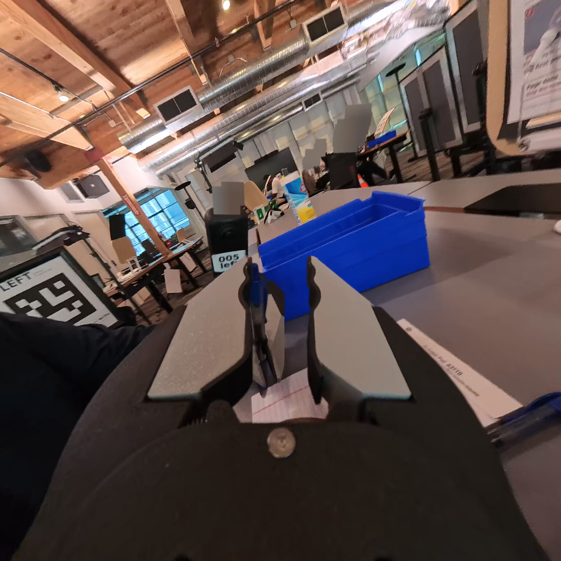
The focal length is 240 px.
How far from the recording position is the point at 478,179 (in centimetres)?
56.8

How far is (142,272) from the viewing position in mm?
2259

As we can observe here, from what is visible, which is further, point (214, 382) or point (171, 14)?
point (171, 14)

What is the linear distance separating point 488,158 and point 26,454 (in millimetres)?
1149

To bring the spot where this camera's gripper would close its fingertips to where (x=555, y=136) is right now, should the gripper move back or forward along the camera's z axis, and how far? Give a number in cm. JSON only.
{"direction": "forward", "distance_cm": 7.1}

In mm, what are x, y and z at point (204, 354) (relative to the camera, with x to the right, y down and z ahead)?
(-24, 23, 73)

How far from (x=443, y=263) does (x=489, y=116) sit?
0.193 m

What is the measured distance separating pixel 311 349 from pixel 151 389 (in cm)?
4.7

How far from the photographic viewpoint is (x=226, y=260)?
0.282 meters

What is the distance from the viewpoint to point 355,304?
0.094 m

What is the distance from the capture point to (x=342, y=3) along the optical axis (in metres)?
3.600

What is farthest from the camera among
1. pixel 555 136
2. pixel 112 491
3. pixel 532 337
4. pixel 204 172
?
pixel 204 172

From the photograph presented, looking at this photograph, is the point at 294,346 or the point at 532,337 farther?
the point at 294,346

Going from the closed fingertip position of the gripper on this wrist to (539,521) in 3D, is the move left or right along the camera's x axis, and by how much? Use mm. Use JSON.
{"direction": "right", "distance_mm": 132}

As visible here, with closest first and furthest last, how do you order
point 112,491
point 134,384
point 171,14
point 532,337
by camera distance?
1. point 112,491
2. point 134,384
3. point 532,337
4. point 171,14

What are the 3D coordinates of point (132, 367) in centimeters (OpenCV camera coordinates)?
(-4.3, 2.6, 6.9)

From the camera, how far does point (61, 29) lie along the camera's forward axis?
2456 mm

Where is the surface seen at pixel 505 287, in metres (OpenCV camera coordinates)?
(0.245, 0.007, 0.256)

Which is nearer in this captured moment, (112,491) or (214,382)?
(112,491)

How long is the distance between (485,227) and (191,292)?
14.389ft

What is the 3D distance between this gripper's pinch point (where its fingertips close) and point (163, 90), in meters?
5.368

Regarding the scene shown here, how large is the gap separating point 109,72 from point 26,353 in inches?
176.92

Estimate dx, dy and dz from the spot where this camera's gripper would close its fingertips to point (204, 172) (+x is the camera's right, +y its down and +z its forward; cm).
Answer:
(-51.4, -71.8, 144.4)

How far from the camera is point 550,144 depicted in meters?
0.229

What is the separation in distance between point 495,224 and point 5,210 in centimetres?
544.2

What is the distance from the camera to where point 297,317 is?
0.396 m

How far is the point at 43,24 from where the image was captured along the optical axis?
7.143 feet
